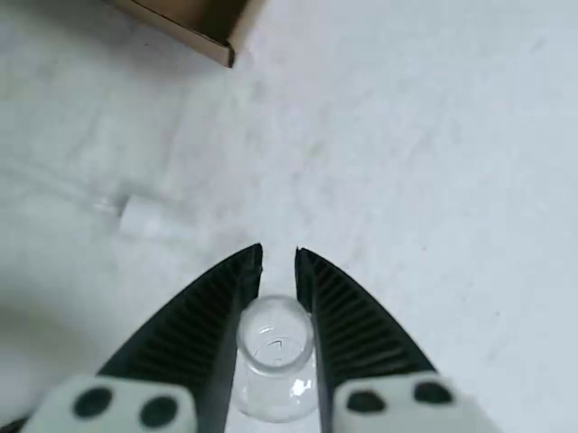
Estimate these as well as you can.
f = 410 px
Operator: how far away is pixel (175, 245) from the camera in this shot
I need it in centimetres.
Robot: 24.7
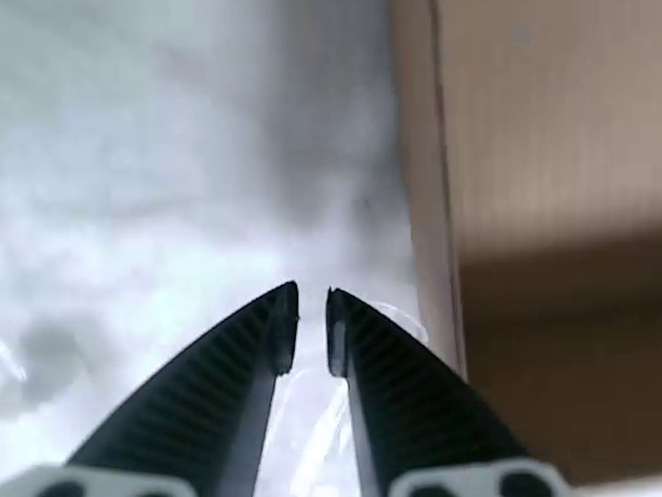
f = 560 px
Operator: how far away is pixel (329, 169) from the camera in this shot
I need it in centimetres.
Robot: 15.6
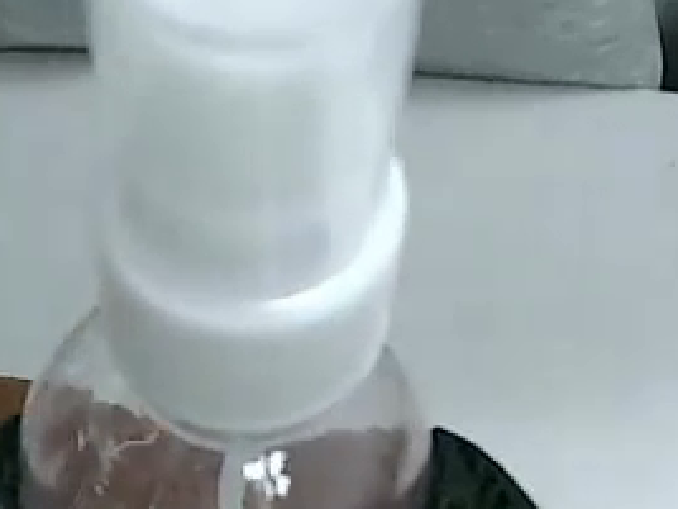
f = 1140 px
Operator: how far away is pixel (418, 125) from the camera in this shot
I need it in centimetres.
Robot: 38.1
